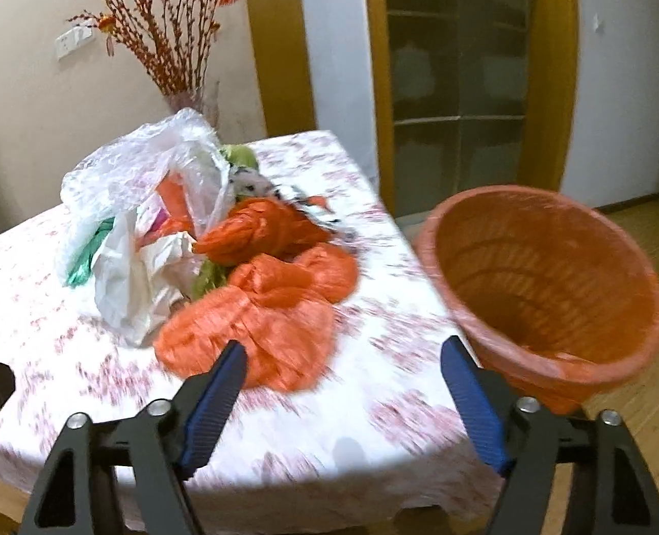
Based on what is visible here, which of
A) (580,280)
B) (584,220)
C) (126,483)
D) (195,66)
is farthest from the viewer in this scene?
(195,66)

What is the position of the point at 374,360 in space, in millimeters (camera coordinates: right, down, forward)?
(27, 57, 185)

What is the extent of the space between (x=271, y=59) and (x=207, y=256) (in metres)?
0.826

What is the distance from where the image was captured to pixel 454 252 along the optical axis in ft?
1.204

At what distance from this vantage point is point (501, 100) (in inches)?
50.03

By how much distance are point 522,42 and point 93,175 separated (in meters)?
1.802

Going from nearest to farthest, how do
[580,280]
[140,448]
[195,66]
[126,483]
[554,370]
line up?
[140,448] → [126,483] → [554,370] → [580,280] → [195,66]

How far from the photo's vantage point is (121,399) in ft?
0.558

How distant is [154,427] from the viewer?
0.063 m

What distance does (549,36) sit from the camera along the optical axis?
0.908m

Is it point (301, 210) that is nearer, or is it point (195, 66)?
point (301, 210)

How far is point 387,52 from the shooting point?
821mm

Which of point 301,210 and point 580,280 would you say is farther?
point 580,280

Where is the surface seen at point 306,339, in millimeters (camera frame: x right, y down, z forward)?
(-14, 44, 188)

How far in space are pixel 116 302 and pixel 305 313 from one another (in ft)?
0.481

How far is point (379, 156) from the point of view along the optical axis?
1053 mm

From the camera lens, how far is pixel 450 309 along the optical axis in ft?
0.705

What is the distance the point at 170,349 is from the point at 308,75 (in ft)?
2.978

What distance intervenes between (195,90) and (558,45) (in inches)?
60.16

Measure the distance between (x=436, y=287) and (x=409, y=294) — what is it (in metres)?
0.025

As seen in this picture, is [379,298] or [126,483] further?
[379,298]

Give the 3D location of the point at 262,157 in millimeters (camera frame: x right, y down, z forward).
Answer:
(-115, -185, 503)

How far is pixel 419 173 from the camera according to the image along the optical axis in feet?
4.819
